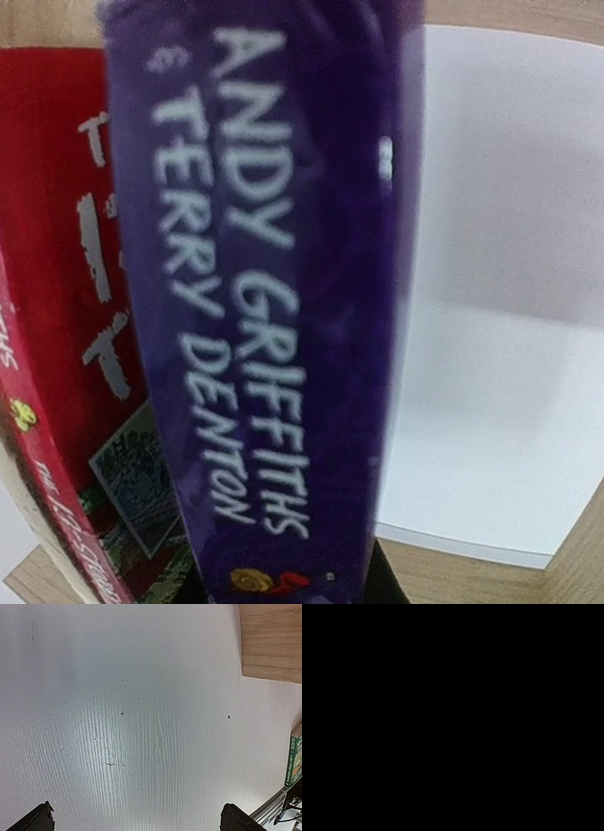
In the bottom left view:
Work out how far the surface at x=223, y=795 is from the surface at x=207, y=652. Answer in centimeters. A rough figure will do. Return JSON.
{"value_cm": 27}
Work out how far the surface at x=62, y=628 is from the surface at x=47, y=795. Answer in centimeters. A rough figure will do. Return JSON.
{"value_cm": 18}
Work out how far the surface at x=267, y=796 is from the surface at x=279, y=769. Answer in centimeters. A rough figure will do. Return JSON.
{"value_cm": 9}
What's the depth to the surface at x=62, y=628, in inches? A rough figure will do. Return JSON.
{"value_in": 7}
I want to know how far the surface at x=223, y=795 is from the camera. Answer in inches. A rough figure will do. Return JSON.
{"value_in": 15}
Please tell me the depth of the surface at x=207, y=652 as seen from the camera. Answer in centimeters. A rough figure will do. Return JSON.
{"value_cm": 27}
